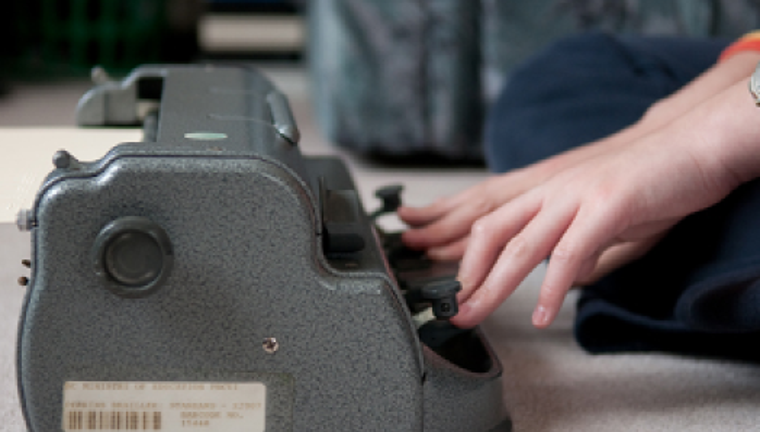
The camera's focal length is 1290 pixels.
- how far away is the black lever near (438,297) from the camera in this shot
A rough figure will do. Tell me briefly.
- The range from the camera to the black lever near (438,297) is 80 centimetres.
